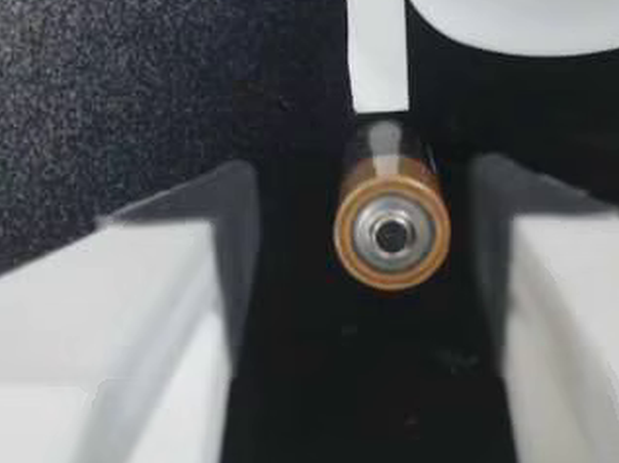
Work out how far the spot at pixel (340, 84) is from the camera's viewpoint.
It's about 18.8 centimetres away.
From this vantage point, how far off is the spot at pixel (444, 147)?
Its depth is about 18.9 centimetres.
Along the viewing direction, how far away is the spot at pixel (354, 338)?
I'd say 19.7 centimetres.
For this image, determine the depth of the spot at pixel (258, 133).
19.0 centimetres or so.
